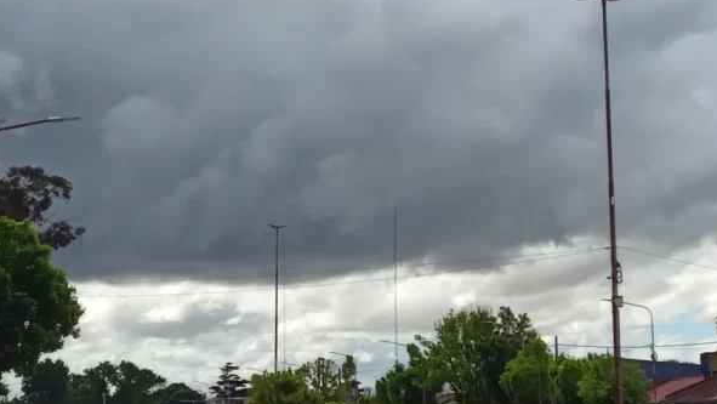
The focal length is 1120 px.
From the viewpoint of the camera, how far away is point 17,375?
4720 cm

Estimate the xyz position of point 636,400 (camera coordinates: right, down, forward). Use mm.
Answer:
(18858, 13509, 76383)

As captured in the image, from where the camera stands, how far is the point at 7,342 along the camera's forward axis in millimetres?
41378

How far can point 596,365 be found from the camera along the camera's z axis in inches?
3102

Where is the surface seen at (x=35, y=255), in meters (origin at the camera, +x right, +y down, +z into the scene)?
(-12.21, 2.02, 42.17)

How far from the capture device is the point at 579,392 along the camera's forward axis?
7952 centimetres

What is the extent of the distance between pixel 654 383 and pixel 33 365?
46997 millimetres

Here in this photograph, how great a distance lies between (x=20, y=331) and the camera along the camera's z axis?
41137 millimetres

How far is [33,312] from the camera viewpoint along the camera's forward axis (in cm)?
4158

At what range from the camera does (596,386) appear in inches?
3060

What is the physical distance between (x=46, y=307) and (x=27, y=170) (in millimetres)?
20036

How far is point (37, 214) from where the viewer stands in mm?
61181

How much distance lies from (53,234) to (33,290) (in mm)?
19493

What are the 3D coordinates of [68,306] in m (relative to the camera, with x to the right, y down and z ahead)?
(-11.38, 4.09, 43.78)

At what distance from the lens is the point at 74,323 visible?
44.8 meters
